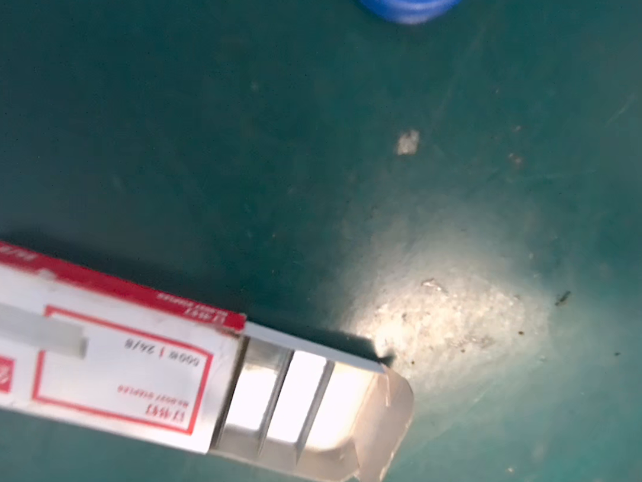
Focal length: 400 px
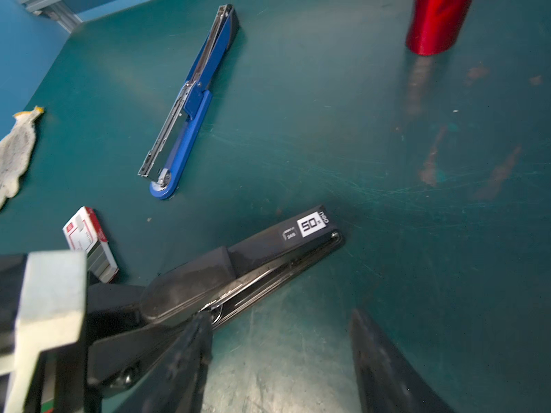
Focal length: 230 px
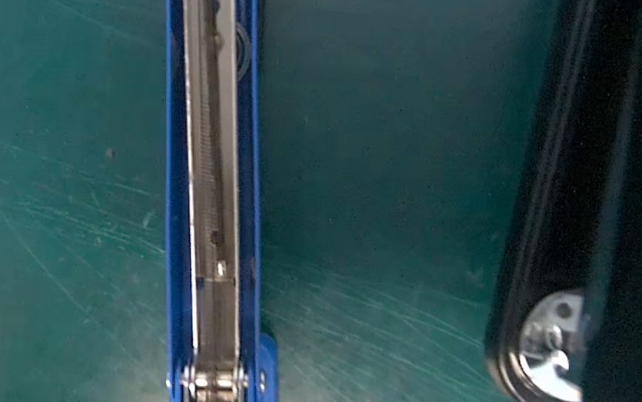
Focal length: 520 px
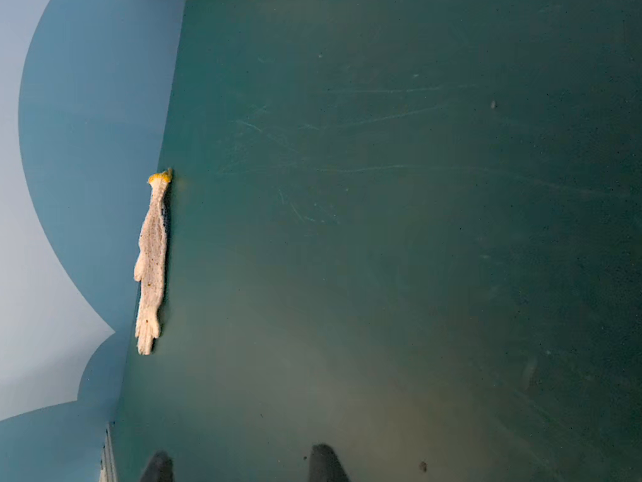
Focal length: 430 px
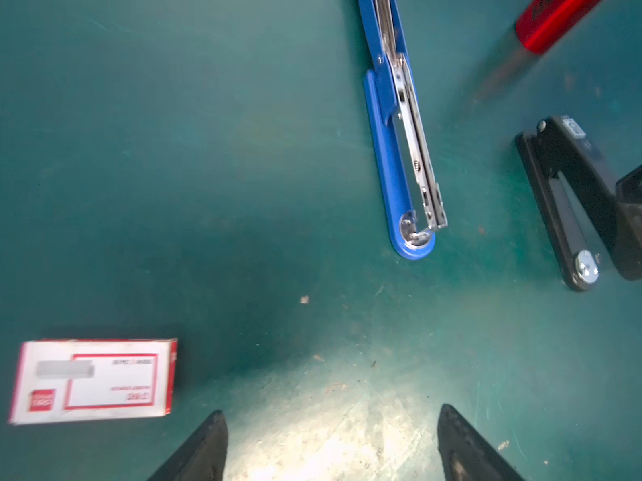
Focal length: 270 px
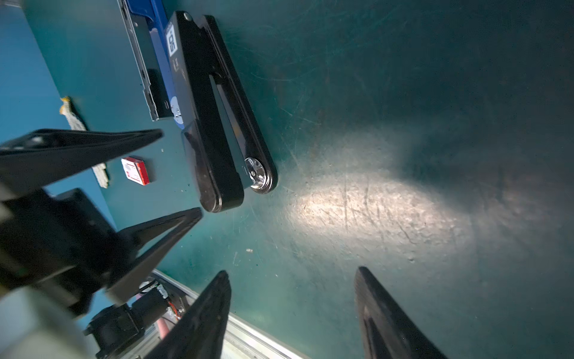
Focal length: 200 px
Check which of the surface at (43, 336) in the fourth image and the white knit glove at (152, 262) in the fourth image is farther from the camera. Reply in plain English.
It would be the surface at (43, 336) in the fourth image.
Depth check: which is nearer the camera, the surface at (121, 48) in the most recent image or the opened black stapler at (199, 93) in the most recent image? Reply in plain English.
The nearer one is the opened black stapler at (199, 93) in the most recent image.
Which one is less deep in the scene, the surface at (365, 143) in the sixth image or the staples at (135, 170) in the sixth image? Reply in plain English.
It's the surface at (365, 143) in the sixth image.
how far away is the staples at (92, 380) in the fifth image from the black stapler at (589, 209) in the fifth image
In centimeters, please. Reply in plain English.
They're about 36.2 cm apart.
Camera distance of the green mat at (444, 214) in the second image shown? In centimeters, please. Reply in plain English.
18.4 cm from the camera.
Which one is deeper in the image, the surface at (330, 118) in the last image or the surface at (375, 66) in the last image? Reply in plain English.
The surface at (330, 118) in the last image, I'd say.
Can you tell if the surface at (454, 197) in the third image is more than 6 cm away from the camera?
Yes.
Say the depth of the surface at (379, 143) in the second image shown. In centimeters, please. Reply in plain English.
It's 21.9 cm away.
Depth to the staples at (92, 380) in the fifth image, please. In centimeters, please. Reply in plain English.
Roughly 14.4 cm.
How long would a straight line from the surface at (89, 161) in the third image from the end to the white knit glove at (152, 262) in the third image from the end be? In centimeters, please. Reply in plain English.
I get 20.0 cm.
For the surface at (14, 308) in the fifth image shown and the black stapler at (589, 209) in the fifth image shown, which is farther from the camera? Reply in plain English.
Probably the black stapler at (589, 209) in the fifth image shown.
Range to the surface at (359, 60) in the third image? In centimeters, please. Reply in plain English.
About 15.8 cm.
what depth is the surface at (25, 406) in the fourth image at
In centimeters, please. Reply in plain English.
Maybe 61.2 cm.
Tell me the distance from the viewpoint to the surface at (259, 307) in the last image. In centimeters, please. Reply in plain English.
I'd say 26.8 cm.
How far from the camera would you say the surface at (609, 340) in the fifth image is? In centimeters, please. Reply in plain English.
Somewhere near 23.7 cm.
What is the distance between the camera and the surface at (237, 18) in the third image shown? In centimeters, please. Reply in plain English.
I'd estimate 11.7 cm.
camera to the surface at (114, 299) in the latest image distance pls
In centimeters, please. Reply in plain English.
Its depth is about 14.1 cm.
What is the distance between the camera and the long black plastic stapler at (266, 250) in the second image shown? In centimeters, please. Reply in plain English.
About 16.2 cm from the camera.
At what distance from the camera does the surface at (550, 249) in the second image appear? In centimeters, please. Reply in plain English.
About 15.8 cm from the camera.
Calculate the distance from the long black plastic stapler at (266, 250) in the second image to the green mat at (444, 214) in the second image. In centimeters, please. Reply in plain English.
~14.4 cm
